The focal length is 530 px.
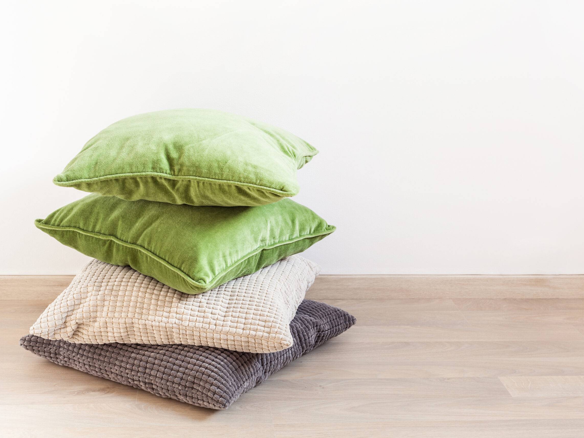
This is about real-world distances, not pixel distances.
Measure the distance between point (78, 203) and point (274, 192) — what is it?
0.46 metres

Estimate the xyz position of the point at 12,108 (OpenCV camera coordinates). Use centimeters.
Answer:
(-70, -27, 132)

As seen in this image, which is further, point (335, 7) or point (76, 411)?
point (335, 7)

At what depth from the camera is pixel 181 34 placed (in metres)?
1.29

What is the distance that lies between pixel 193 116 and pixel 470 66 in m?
0.74

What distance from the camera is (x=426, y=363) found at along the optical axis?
1116 mm

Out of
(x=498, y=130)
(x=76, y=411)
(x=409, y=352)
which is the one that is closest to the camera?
(x=76, y=411)

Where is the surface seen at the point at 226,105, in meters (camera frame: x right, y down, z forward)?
(-0.17, -0.29, 1.34)

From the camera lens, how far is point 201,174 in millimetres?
897

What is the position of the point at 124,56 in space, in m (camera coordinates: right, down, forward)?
(-0.41, -0.40, 1.30)

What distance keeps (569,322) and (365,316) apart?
0.52 metres

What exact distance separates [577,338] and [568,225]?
0.35 m

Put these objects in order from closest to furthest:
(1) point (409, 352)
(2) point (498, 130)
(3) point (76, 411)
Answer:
(3) point (76, 411)
(1) point (409, 352)
(2) point (498, 130)

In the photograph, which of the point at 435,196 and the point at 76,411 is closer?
the point at 76,411

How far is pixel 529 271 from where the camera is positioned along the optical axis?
1.50 meters

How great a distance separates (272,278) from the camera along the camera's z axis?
107cm

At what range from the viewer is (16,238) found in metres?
1.41

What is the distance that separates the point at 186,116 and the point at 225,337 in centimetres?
43

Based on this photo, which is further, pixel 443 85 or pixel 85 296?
pixel 443 85

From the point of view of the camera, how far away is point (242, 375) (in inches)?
37.9

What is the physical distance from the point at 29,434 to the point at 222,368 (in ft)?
1.07

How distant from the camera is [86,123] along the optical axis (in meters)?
1.34

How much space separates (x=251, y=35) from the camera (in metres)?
1.30
